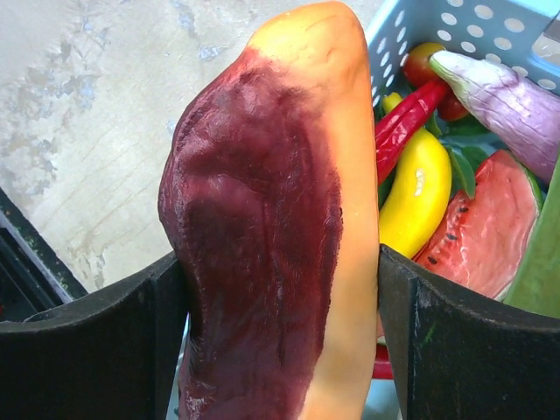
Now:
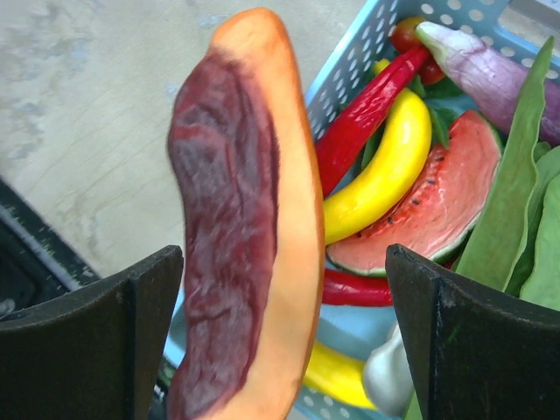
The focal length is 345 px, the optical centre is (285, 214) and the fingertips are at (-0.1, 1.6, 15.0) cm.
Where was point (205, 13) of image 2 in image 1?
[206, 45]
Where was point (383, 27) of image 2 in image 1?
[390, 59]
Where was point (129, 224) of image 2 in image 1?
[133, 264]
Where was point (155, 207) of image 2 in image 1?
[157, 248]
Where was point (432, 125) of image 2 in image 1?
[453, 170]
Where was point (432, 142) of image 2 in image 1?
[453, 190]
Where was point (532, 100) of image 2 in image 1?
out of view
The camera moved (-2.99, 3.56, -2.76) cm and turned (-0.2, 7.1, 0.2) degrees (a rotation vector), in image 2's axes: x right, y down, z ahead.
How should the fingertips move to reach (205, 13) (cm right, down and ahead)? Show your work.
Match in image 1: (206, 45)
Lens distortion: small
Without the rotation = (206, 45) rotated by (0.2, -7.1, -0.2) degrees = (159, 37)
Shift in x = 159 - 205 = -46 px
Pixels from centre = 159 - 285 = -126 px
Depth = (focal length · move right - pixels from centre · move ahead) / shift = (345 · (-2.99) - (-126) · (-2.76)) / (-46) = (-1031.55 - 347.76) / (-46) = -1379.31 / (-46) = 30.0 cm
Right of the camera ≈ -7.1 cm
Down from the camera ≈ -17.7 cm
Offset = (right, down, depth) - fingertips = (-7.1, -17.7, 30.0) - (-0.1, 1.6, 15.0) = (-7.0, -19.3, 15.0) cm
Is that point where the fingertips would close? no
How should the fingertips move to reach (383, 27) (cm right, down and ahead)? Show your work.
Match in image 1: (390, 59)
Lens distortion: small
Without the rotation = (390, 59) rotated by (0.2, -7.1, -0.2) degrees = (344, 62)
Shift in x = 344 - 383 = -39 px
Pixels from centre = 344 - 285 = 59 px
Depth = (focal length · move right - pixels from centre · move ahead) / shift = (345 · (-2.99) - 59 · (-2.76)) / (-39) = (-1031.55 - (-162.84)) / (-39) = -868.71 / (-39) = 22.3 cm
Right of the camera ≈ 6.4 cm
Down from the camera ≈ -12.3 cm
Offset = (right, down, depth) - fingertips = (6.4, -12.3, 22.3) - (-0.1, 1.6, 15.0) = (6.5, -13.9, 7.3) cm
Is that point where the fingertips would close? no
